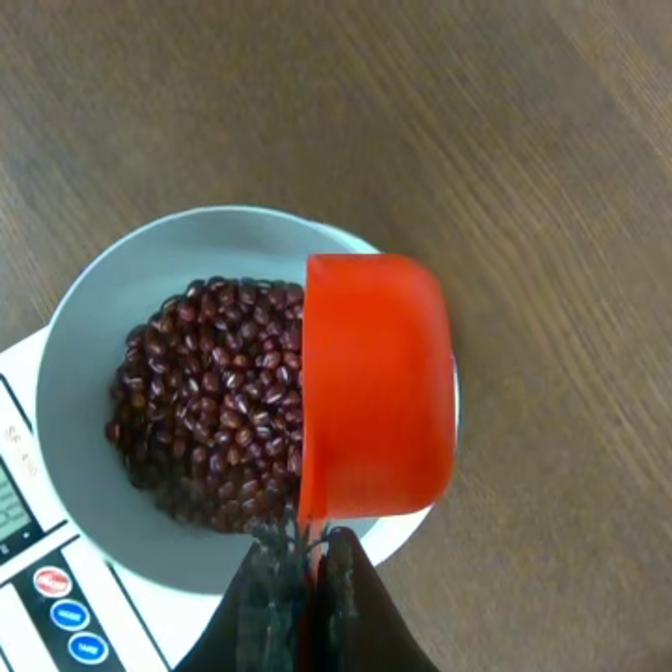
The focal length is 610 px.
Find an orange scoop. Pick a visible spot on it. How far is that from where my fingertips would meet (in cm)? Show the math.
Where the fingertips would meet: at (316, 557), depth: about 9.5 cm
Orange scoop: at (379, 370), depth: about 10.3 cm
Forward = object depth - fingertip depth = 10.3 - 9.5 = 0.8 cm
Right of the fingertips: about 1.1 cm
Down from the fingertips: about -2.9 cm
Total distance = sqrt(forward^2 + right^2 + down^2) = sqrt(0.8^2 + 1.1^2 + (-2.9)^2) = 3.2 cm
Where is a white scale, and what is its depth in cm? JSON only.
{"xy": [64, 615], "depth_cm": 23.4}
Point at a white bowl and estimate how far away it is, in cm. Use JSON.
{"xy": [230, 241], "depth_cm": 21.1}
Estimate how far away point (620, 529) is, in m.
0.27
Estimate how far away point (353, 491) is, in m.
0.10
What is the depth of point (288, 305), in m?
0.23
